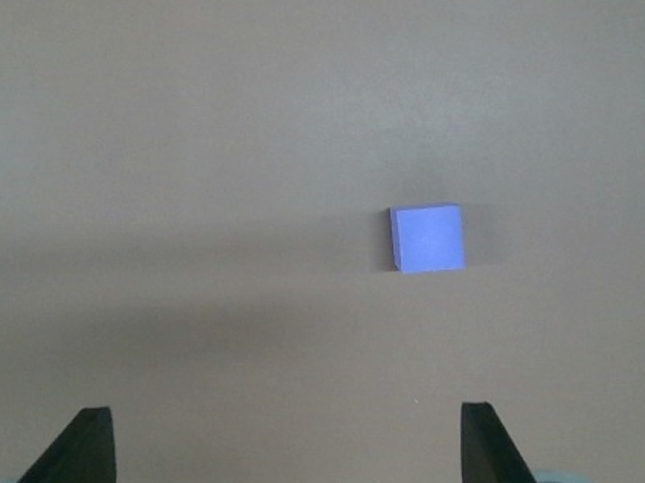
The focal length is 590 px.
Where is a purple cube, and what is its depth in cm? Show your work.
Pixel: (426, 232)
Edge pixels: (392, 241), (462, 235)
Apparent span = √((462 − 392)² + (241 − 235)²) = 70 px
Physical span ≈ 6.6 cm
Depth = focal length × physical span / apparent span = 590 × 6.6 / 70 = 55.6 cm
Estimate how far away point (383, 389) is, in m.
0.620
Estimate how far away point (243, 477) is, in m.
0.623
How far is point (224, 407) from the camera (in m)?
0.619
